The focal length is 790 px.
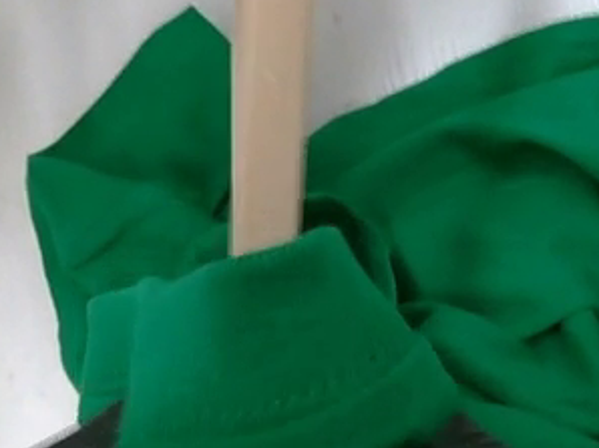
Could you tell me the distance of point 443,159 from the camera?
27.1 cm

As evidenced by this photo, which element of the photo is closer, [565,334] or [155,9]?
[565,334]

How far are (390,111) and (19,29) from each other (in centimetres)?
20.0

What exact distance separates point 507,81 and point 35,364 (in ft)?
0.869

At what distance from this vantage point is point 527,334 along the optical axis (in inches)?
9.60

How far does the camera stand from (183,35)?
1.088ft

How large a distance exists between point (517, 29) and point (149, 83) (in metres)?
0.150

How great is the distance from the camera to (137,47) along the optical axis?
367 millimetres

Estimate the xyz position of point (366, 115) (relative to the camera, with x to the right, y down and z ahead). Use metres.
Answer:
(0.026, -0.041, 0.310)

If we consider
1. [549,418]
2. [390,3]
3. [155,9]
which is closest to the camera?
[549,418]

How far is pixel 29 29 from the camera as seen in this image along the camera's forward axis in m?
0.391

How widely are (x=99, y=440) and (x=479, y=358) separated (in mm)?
159

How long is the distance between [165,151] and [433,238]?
4.95 inches

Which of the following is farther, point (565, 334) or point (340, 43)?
point (340, 43)

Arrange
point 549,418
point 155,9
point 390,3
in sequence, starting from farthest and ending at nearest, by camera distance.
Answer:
point 155,9
point 390,3
point 549,418

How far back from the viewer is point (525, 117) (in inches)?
10.26

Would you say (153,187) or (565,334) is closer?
(565,334)

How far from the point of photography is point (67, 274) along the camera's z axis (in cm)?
33.2

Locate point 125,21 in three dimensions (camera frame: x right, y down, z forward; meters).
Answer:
(-0.079, -0.092, 0.370)

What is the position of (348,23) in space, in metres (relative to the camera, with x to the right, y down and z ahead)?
(0.020, -0.081, 0.330)

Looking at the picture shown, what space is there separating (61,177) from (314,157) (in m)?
0.107

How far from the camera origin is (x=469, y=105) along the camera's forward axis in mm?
277

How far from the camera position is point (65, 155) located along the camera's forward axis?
13.90 inches
